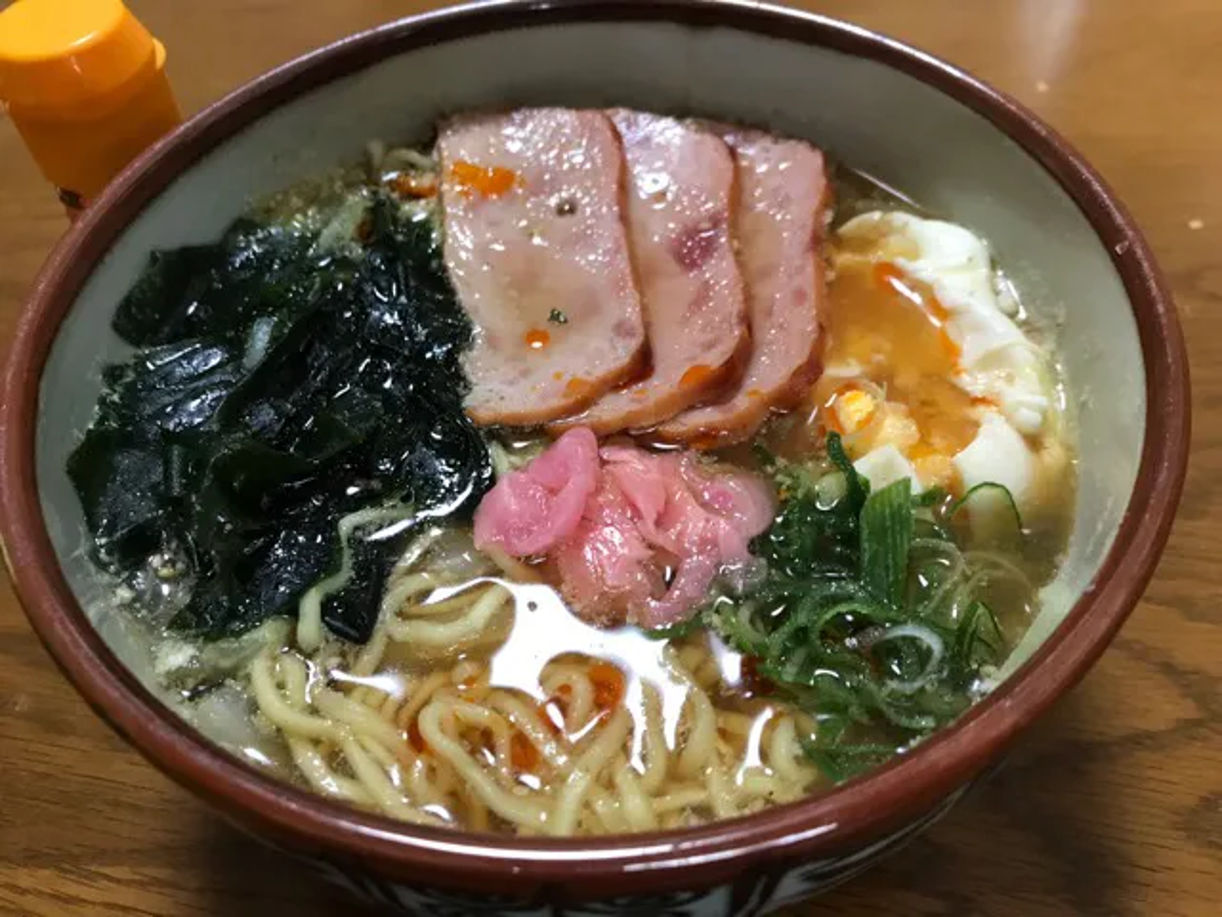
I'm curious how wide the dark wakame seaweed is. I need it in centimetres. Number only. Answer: 8.3
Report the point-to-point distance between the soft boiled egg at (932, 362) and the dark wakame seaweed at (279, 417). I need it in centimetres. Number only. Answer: 12.2
